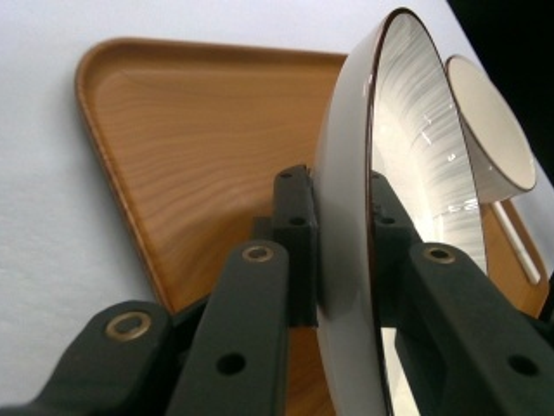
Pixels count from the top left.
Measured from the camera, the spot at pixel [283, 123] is nine inches away.
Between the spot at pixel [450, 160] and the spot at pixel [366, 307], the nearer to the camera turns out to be the spot at pixel [366, 307].
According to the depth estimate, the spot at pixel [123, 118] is seven inches from the camera.
